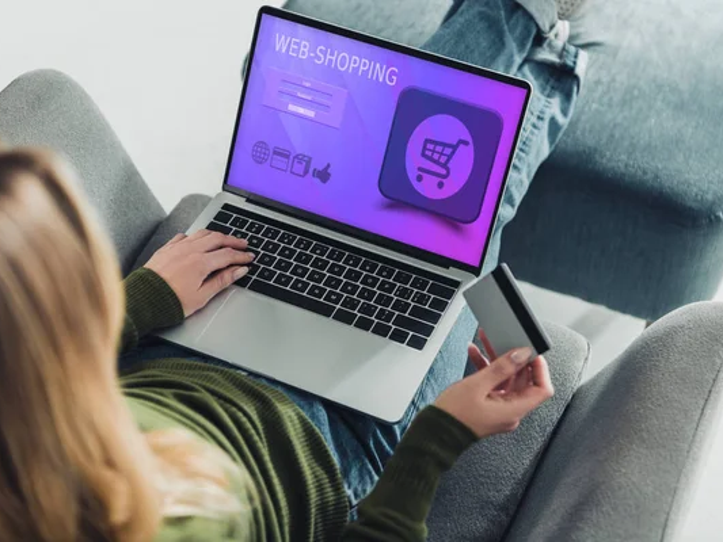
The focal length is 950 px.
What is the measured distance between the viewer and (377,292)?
1.21 meters

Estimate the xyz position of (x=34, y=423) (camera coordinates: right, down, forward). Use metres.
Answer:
(-0.23, 0.11, 0.67)

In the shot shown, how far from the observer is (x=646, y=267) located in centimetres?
158

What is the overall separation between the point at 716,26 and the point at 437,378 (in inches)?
35.6

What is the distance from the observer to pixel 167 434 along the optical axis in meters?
0.85

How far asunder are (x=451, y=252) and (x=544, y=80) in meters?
0.38

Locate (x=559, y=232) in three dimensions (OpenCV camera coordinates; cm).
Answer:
(33, -7, 161)

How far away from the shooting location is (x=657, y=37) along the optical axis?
1.64 meters

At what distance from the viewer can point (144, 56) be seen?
7.75ft

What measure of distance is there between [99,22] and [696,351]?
1.91 metres

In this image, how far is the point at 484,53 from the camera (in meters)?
1.41

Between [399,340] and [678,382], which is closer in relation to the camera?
[678,382]

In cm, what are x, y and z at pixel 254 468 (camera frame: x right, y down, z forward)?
(-11, 19, 94)

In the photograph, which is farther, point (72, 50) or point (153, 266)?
point (72, 50)

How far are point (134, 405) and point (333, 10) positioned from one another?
38.9 inches

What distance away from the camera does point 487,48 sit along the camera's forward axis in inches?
55.6

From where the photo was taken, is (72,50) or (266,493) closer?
(266,493)

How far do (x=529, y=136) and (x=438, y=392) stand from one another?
0.40 meters

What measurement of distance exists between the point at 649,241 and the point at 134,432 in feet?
3.36

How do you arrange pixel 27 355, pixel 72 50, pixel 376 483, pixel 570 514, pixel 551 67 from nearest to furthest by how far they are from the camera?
pixel 27 355, pixel 570 514, pixel 376 483, pixel 551 67, pixel 72 50

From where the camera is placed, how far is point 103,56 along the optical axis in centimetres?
236

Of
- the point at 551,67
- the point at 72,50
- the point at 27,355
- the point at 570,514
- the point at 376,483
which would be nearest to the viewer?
the point at 27,355

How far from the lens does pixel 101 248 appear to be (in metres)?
0.68
